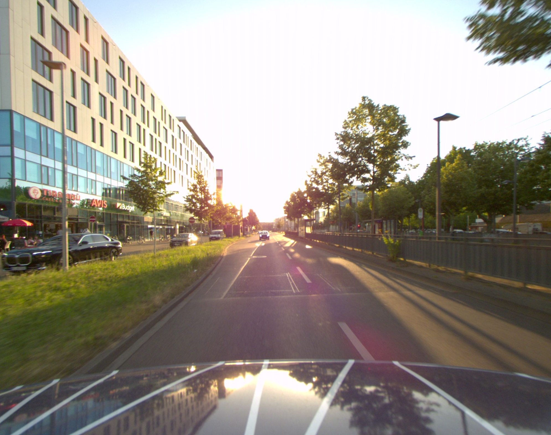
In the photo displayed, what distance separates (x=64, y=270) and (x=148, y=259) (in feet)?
14.7

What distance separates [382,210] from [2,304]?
35.9 m

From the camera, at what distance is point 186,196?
897 inches

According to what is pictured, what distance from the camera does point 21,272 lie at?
28.0 ft

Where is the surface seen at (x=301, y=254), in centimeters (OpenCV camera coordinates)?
(166, 240, 1604)

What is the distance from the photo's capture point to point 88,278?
7.50 meters

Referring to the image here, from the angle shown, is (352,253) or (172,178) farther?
(172,178)

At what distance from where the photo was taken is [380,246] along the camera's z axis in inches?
442

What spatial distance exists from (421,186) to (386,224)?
21.5 meters

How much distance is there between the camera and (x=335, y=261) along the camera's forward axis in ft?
40.1

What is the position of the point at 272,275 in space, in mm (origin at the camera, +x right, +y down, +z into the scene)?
(-108, 2110, 8977)

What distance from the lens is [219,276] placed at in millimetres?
9071

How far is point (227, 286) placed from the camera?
7.38m

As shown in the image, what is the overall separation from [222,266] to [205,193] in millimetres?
12484

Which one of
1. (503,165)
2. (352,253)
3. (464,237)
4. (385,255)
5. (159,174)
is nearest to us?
(385,255)

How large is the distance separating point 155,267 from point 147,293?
4.21m

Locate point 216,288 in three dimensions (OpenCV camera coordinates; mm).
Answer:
(-1724, 2090, 7130)

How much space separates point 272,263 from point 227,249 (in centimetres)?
1081

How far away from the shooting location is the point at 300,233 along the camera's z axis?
3956 centimetres

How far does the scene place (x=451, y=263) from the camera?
6818 millimetres

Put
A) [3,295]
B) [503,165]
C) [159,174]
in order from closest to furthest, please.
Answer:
[3,295] → [159,174] → [503,165]

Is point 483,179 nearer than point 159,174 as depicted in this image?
No

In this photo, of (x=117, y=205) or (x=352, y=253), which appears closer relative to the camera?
(x=352, y=253)
